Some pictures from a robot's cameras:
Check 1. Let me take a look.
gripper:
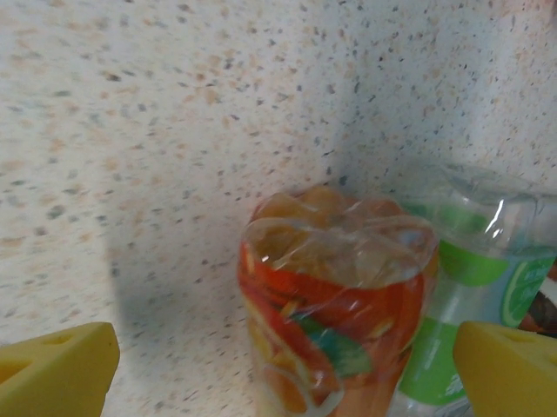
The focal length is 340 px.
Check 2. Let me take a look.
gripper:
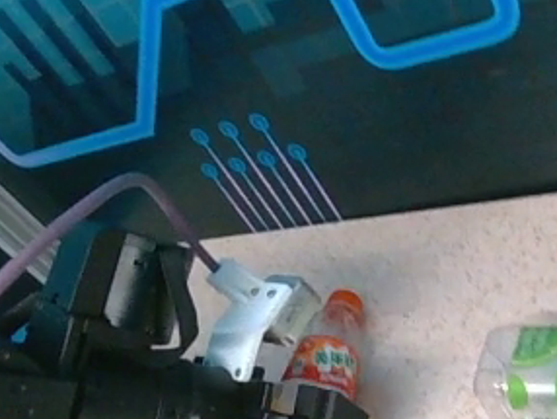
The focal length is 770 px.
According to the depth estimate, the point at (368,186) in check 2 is 27.7 inches from the camera.
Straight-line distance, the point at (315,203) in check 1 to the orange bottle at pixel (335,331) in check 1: 1.9 inches.
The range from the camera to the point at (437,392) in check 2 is 20.8 inches.
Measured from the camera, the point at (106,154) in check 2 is 32.6 inches away.
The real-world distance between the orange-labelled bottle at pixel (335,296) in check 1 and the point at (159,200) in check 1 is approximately 2.6 inches.
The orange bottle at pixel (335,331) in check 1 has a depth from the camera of 3.5 inches.
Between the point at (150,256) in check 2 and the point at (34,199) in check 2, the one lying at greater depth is the point at (34,199) in check 2.
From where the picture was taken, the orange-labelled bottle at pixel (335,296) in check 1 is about 3.4 inches away.
